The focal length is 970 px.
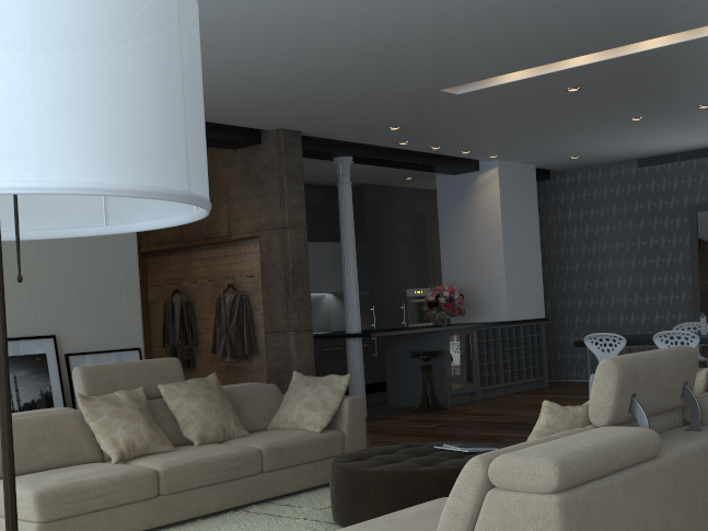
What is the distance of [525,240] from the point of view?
12781mm

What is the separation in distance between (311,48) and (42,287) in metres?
2.74

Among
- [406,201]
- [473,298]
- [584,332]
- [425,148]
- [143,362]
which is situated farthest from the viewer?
[406,201]

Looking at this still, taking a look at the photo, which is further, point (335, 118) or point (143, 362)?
point (335, 118)

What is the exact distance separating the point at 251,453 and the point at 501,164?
7.44 m

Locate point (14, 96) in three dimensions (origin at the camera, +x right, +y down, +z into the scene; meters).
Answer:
(-0.44, -0.22, 1.28)

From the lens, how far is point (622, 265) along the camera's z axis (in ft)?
43.4

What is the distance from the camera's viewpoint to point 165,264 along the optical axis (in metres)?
10.8

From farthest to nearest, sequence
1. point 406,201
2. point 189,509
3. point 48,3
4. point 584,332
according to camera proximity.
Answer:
1. point 406,201
2. point 584,332
3. point 189,509
4. point 48,3

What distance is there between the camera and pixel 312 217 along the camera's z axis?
13643mm

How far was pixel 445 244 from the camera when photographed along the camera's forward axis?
42.5 ft

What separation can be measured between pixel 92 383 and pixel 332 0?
2.72 m

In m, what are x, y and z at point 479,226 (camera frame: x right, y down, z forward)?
(1.63, -0.51, 12.59)

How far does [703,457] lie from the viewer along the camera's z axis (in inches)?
146

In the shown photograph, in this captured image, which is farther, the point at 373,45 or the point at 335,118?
the point at 335,118

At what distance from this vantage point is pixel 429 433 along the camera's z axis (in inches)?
356

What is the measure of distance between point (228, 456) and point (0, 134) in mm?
4708

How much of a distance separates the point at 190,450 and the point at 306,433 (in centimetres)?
88

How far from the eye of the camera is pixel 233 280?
10109 millimetres

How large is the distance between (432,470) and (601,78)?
450 cm

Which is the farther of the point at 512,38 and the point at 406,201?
the point at 406,201

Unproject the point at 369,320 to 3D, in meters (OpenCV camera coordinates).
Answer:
(0.22, 0.78, 13.81)

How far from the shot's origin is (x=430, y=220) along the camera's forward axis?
15039 millimetres
